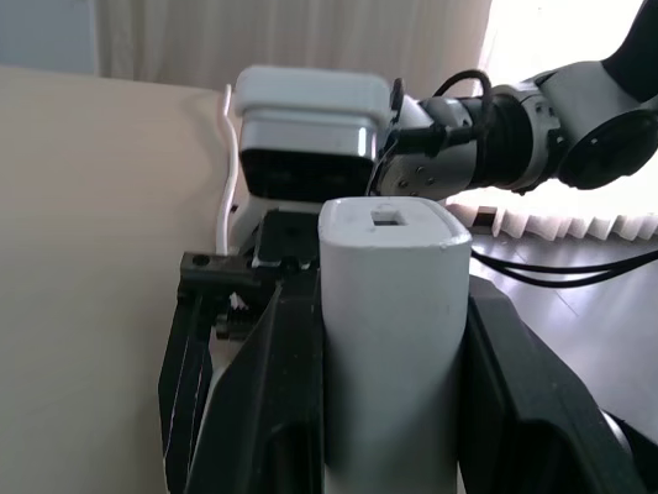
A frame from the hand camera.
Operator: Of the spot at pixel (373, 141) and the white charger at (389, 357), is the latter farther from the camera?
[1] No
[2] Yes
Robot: [1] No
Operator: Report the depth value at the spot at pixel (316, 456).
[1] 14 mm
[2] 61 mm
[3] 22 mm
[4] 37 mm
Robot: [2] 61 mm
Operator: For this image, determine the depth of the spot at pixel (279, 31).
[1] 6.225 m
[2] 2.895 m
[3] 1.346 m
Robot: [3] 1.346 m
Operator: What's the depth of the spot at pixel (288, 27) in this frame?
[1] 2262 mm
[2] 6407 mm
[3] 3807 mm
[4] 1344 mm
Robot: [4] 1344 mm
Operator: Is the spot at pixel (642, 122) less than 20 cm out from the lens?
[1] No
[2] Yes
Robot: [1] No
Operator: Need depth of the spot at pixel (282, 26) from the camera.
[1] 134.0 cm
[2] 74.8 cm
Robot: [1] 134.0 cm
